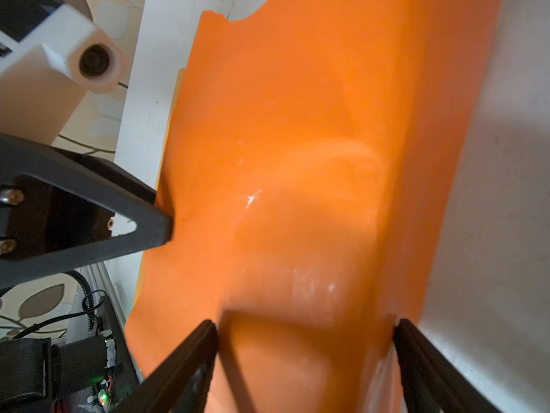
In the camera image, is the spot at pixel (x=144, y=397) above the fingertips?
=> no
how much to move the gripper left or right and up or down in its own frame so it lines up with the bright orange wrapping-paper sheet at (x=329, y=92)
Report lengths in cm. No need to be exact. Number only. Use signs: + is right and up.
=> (1, 8)
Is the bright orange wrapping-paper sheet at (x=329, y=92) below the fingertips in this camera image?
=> no
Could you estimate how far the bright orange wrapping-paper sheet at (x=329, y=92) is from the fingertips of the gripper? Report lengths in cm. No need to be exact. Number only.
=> 9
